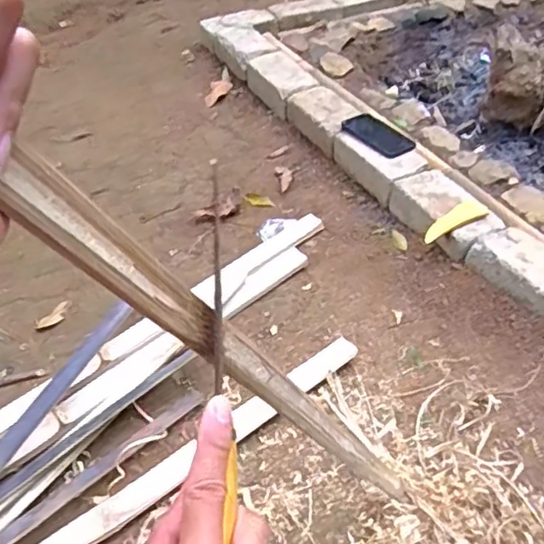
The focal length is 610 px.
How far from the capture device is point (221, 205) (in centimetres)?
122.4

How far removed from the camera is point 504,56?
1401 mm

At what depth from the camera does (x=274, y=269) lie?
1076 mm

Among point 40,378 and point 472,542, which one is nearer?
point 472,542

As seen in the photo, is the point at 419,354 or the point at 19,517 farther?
the point at 419,354

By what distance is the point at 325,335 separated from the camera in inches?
37.70

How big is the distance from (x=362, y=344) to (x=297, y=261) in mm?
226

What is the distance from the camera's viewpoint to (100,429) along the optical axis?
0.831 m

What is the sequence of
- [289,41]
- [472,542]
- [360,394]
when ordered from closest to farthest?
[472,542]
[360,394]
[289,41]

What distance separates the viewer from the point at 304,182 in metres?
1.306

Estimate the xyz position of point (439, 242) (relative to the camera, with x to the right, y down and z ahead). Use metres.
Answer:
(0.291, -0.050, 1.048)

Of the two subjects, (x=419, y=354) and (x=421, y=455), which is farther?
(x=419, y=354)

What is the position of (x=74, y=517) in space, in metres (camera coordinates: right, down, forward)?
(-0.239, 0.298, 0.733)

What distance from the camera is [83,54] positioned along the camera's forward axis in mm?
1924

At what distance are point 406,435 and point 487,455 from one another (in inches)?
4.08

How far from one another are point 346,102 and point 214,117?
34.4cm

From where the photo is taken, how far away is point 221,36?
1694 millimetres

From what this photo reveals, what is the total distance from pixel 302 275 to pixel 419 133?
498mm

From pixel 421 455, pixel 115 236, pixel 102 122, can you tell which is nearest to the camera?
pixel 115 236

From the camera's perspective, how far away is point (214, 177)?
131.7cm

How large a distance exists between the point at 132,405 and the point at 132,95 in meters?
0.967

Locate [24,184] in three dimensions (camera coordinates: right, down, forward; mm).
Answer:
(-80, -28, 201)

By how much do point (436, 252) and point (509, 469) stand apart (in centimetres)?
43.7
